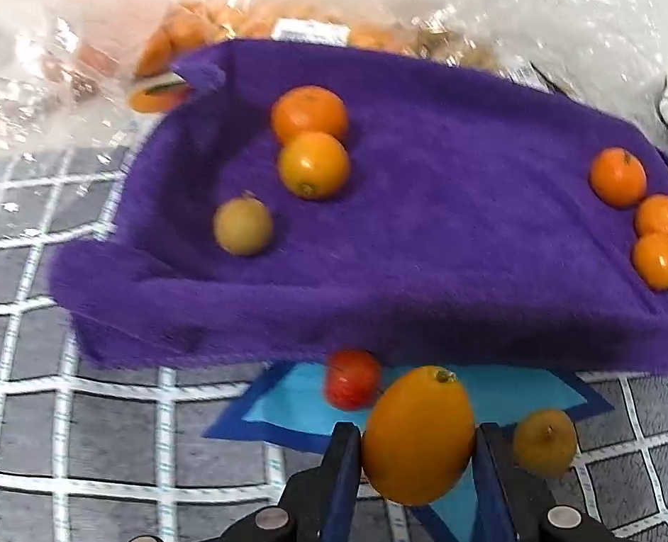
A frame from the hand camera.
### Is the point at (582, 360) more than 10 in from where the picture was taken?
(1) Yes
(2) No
2

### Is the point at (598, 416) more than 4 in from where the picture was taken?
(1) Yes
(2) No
1

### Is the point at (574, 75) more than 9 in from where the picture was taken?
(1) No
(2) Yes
2

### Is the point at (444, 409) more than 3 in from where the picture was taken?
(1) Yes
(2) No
1

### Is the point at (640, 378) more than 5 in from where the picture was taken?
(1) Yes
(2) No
1

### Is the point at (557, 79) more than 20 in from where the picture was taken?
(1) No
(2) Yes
1

